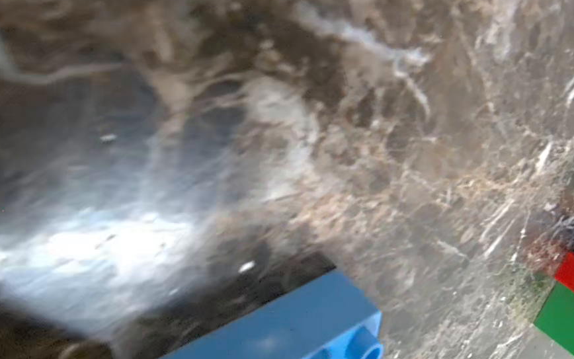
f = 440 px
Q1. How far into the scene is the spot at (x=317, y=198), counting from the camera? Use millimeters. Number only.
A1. 117

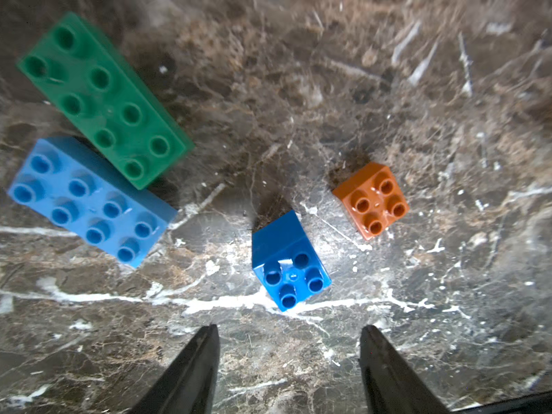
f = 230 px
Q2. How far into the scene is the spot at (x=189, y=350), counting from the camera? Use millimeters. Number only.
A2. 80

